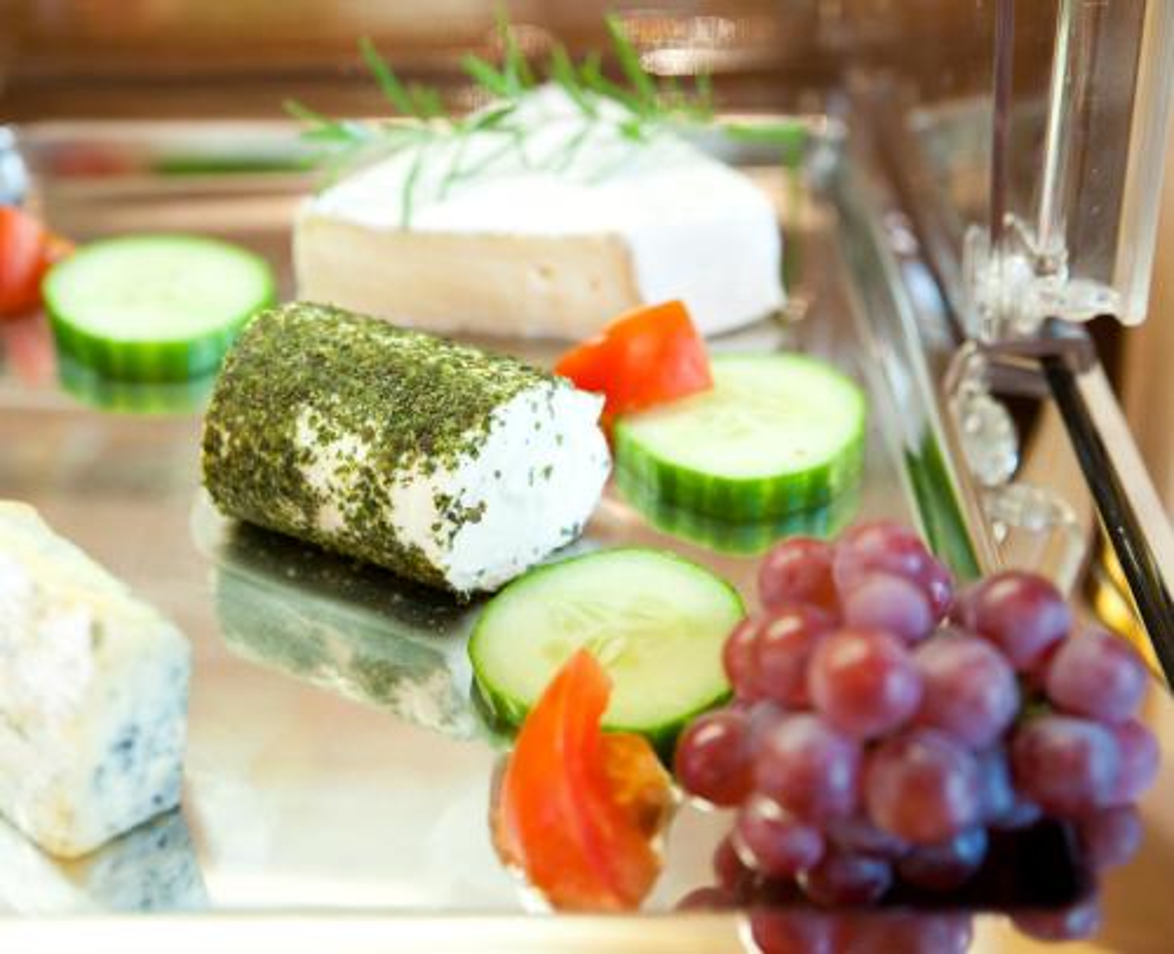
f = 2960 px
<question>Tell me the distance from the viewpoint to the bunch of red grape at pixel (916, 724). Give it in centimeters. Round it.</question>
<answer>Around 42 centimeters.</answer>
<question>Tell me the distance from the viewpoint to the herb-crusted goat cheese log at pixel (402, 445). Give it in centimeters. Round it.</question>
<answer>Around 50 centimeters.</answer>
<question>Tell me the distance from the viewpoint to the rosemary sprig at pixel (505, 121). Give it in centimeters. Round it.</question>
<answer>Around 63 centimeters.</answer>
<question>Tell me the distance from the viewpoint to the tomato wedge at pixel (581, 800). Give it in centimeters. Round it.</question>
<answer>Around 44 centimeters.</answer>
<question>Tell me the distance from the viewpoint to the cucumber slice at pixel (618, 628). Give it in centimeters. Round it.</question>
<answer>Around 49 centimeters.</answer>
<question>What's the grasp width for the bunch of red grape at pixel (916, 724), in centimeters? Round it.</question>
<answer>It's about 7 centimeters across.</answer>
